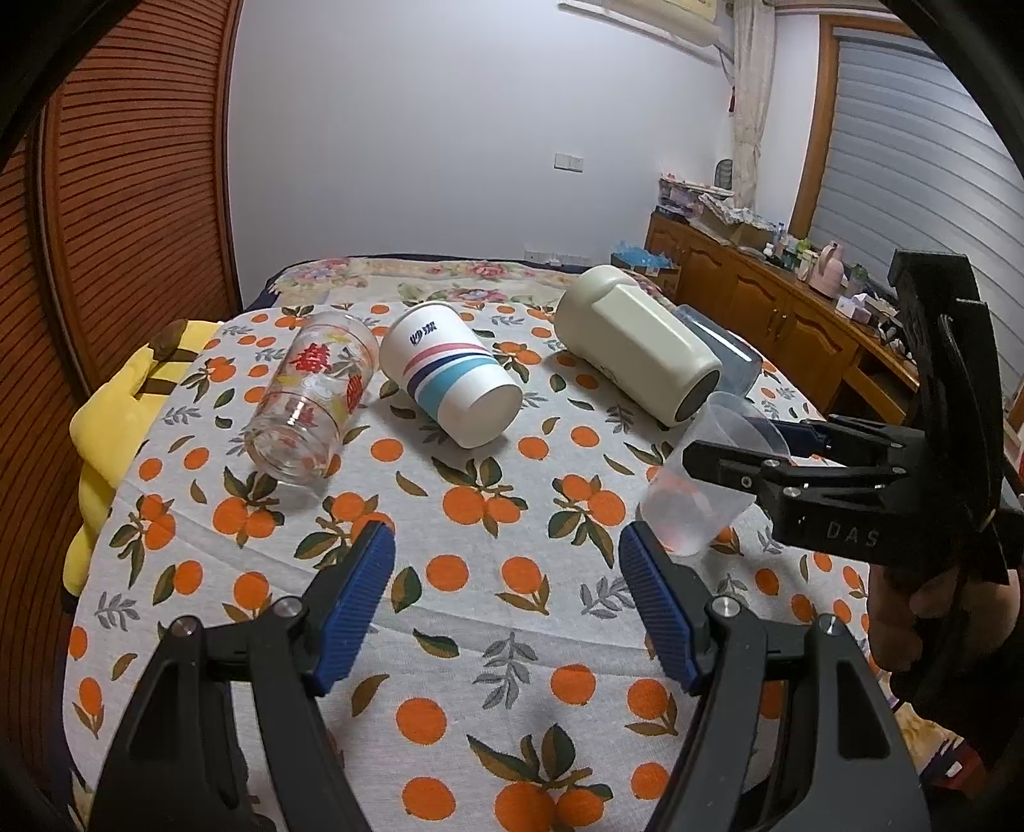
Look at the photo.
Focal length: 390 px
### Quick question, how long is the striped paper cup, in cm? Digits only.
10.1

